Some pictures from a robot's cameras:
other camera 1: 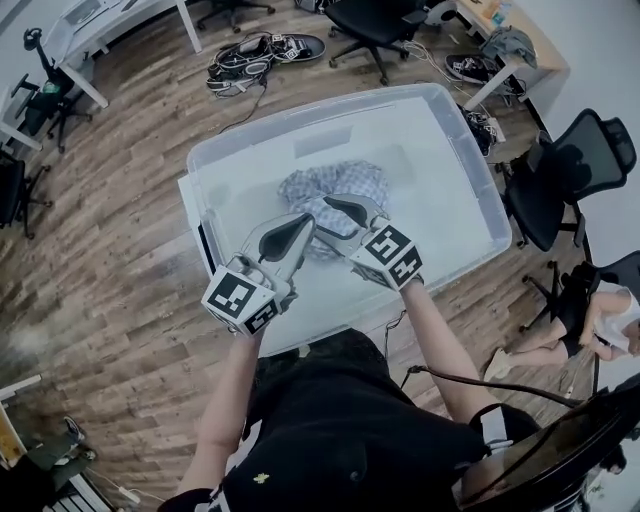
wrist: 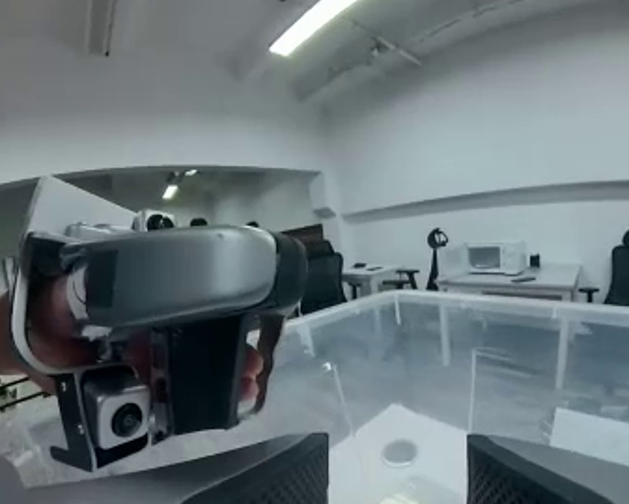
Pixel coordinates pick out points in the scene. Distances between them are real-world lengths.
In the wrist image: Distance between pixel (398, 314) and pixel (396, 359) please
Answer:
~0.07m
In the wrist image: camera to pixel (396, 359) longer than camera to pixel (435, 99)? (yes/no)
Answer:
No.
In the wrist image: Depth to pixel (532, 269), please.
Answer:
That's 1.82m.
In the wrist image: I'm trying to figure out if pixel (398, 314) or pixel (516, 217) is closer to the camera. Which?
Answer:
Pixel (398, 314).
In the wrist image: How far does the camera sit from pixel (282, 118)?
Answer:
Pixel (282, 118) sits about 3.70m away.
